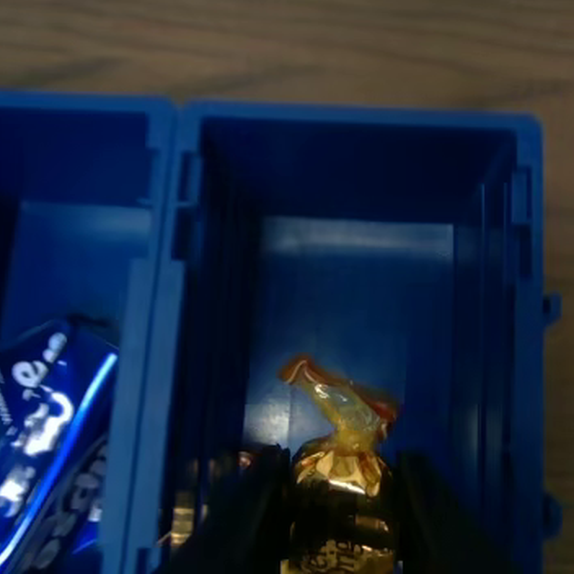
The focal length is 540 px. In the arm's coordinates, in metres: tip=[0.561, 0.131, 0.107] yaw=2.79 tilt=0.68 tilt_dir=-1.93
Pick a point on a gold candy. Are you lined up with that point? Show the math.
Gold candy: at (341, 462)
Spot straight below the gripper: (352, 449)
Error right in the picture ≈ -0.002 m
Error up in the picture ≈ 0.000 m
Picture right, in the arm's axes = (cos(yaw), sin(yaw)) = (cos(2.79), sin(2.79)) = (-0.939, 0.344)
Picture up, in the arm's axes = (-sin(yaw), cos(yaw)) = (-0.344, -0.939)
Move = error right × picture right + error up × picture up = -0.002 × (-0.939, 0.344) + 0.000 × (-0.344, -0.939) = (0.002, -0.001) m
Goal = tip + move = (0.561, 0.131) + (0.002, -0.001) = (0.563, 0.130) m
Distance to move = √(0.002² + (-0.001)²) = 0.002 m
Lined up (within 0.02 m)? 0.002 < 0.02, so yes
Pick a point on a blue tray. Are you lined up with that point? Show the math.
Blue tray: at (167, 232)
Spot straight below the gripper: (352, 449)
Error right in the picture ≈ -0.052 m
Error up in the picture ≈ 0.052 m
Picture right, in the arm's axes = (cos(yaw), sin(yaw)) = (cos(2.79), sin(2.79)) = (-0.939, 0.344)
Picture up, in the arm's axes = (-sin(yaw), cos(yaw)) = (-0.344, -0.939)
Move = error right × picture right + error up × picture up = -0.052 × (-0.939, 0.344) + 0.052 × (-0.344, -0.939) = (0.031, -0.067) m
Goal = tip + move = (0.561, 0.131) + (0.031, -0.067) = (0.592, 0.064) m
Distance to move = √(0.031² + (-0.067)²) = 0.074 m
Lined up (within 0.02 m)? 0.074 ≥ 0.02, so no
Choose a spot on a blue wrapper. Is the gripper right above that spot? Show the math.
Blue wrapper: at (36, 428)
Spot straight below the gripper: (352, 449)
Error right in the picture ≈ -0.102 m
Error up in the picture ≈ -0.003 m
Picture right, in the arm's axes = (cos(yaw), sin(yaw)) = (cos(2.79), sin(2.79)) = (-0.939, 0.344)
Picture up, in the arm's axes = (-sin(yaw), cos(yaw)) = (-0.344, -0.939)
Move = error right × picture right + error up × picture up = -0.102 × (-0.939, 0.344) + (-0.003) × (-0.344, -0.939) = (0.097, -0.032) m
Goal = tip + move = (0.561, 0.131) + (0.097, -0.032) = (0.658, 0.099) m
Distance to move = √(0.097² + (-0.032)²) = 0.102 m
Lined up (within 0.02 m)? 0.102 ≥ 0.02, so no
